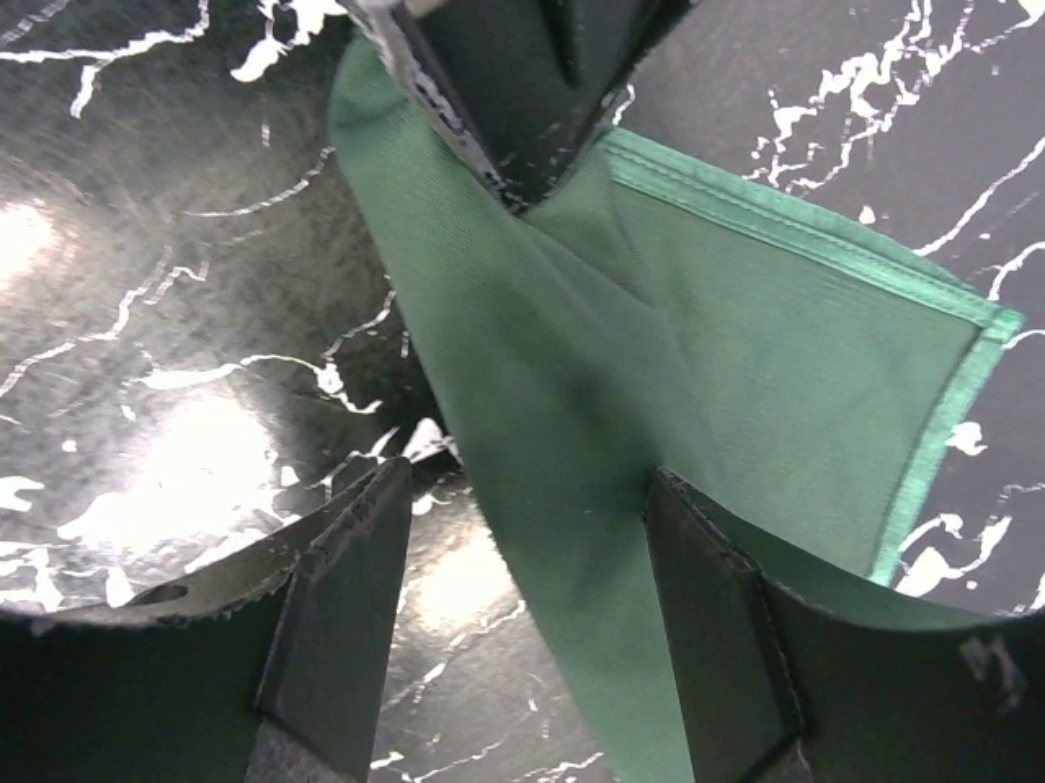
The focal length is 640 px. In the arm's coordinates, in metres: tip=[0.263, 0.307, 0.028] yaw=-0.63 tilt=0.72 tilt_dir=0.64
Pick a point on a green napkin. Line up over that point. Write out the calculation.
Green napkin: pixel (680, 317)
Where the gripper would land: (511, 468)
Gap right in the picture: about 0.048 m
Gap up in the picture: about 0.036 m
Picture right, in the arm's axes = (cos(yaw), sin(yaw)) = (cos(-0.63), sin(-0.63)) = (0.808, -0.589)
Picture up, in the arm's axes = (-sin(yaw), cos(yaw)) = (0.589, 0.808)
Move = gap right * picture right + gap up * picture up = 0.048 * (0.808, -0.589) + 0.036 * (0.589, 0.808) = (0.060, 0.001) m
Goal = tip + move = (0.263, 0.307) + (0.060, 0.001) = (0.323, 0.308) m
Length of the move = sqrt(0.060^2 + 0.001^2) = 0.060 m
Lined up to begin with (within 0.02 m)? 0.060 >= 0.02, so no
